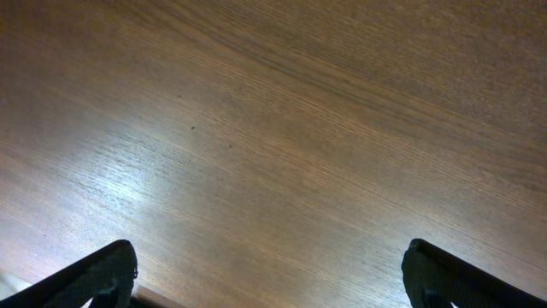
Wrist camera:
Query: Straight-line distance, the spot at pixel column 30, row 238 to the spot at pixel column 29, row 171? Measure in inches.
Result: 3.8 in
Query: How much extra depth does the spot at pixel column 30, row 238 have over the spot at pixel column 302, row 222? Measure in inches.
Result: 2.9 in
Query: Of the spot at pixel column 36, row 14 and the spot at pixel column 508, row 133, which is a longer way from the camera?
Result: the spot at pixel column 36, row 14
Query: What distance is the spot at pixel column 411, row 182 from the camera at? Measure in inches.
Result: 9.9 in
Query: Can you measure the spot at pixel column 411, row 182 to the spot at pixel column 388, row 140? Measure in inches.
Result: 1.8 in
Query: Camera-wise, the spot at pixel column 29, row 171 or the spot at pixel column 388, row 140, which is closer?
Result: the spot at pixel column 388, row 140
